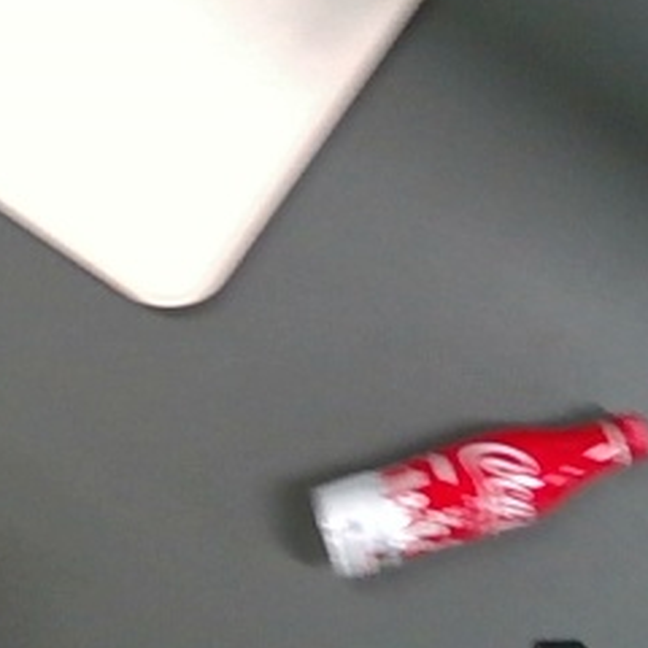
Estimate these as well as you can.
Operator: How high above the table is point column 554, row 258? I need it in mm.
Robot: approximately 0 millimeters
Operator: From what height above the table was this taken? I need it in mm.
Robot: approximately 599 millimeters
